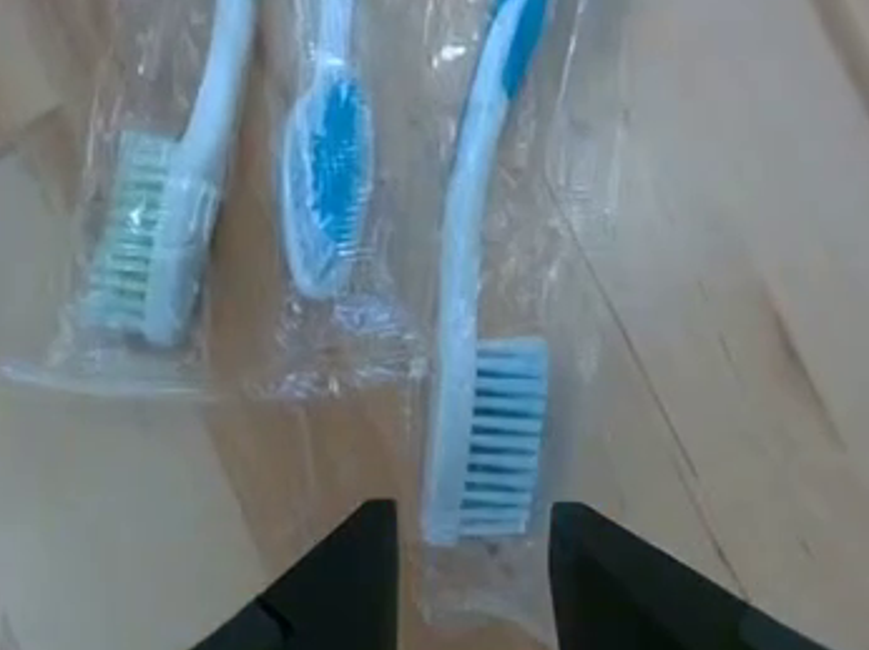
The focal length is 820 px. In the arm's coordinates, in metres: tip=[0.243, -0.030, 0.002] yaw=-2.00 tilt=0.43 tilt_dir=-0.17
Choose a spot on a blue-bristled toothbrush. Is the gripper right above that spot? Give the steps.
Blue-bristled toothbrush: at (488, 395)
Spot straight below the gripper: (476, 523)
Error right in the picture: about 0.001 m
Error up in the picture: about 0.019 m
Picture right, in the arm's axes = (cos(yaw), sin(yaw)) = (cos(-2.00), sin(-2.00)) = (-0.416, -0.909)
Picture up, in the arm's axes = (-sin(yaw), cos(yaw)) = (0.909, -0.416)
Move = error right * picture right + error up * picture up = 0.001 * (-0.416, -0.909) + 0.019 * (0.909, -0.416) = (0.017, -0.009) m
Goal = tip + move = (0.243, -0.030) + (0.017, -0.009) = (0.260, -0.039) m
Length of the move = sqrt(0.017^2 + (-0.009)^2) = 0.019 m
Lined up (within 0.02 m)? 0.019 < 0.02, so yes
